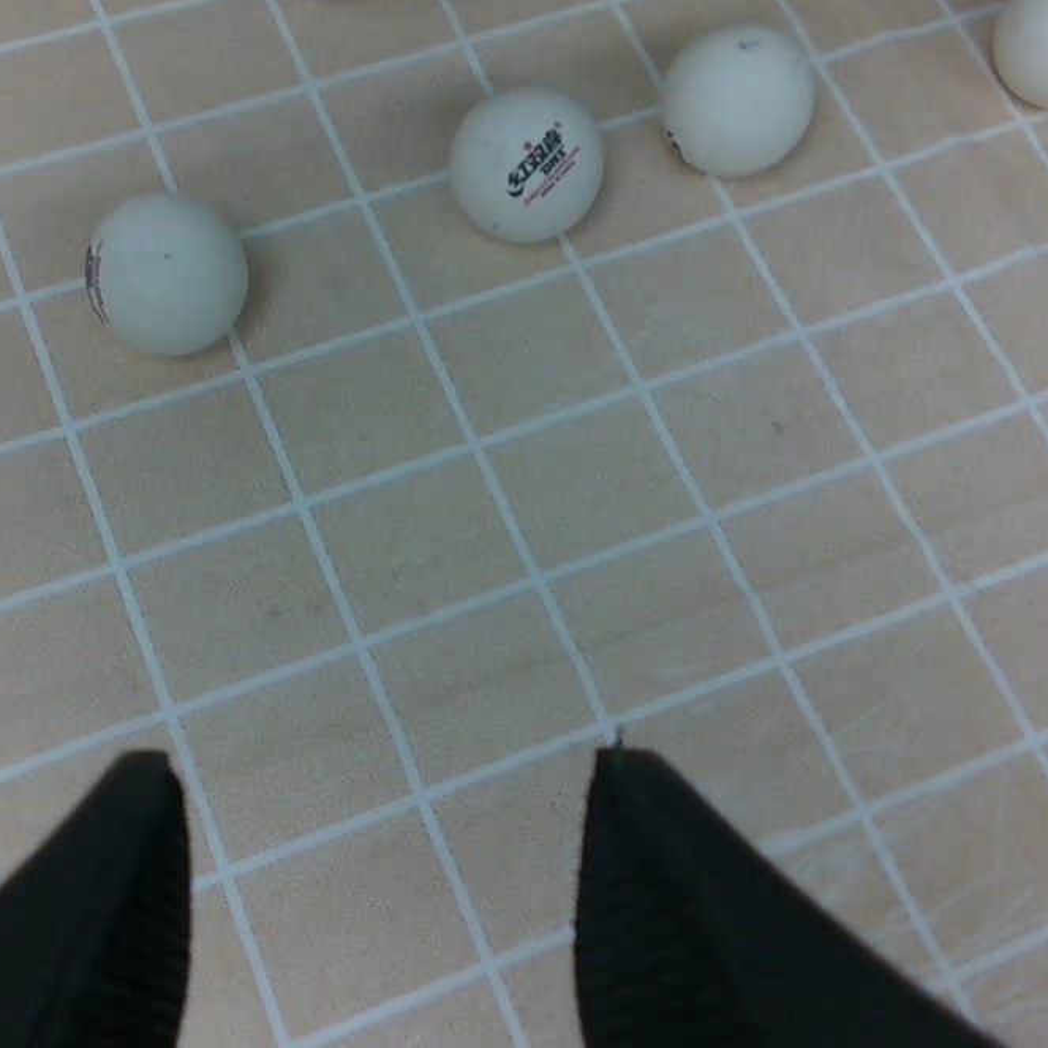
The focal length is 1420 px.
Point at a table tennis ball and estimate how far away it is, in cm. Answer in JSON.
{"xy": [525, 144], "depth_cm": 35.7}
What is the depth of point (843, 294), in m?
0.39
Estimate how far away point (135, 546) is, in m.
0.35
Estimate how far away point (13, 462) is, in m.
0.36
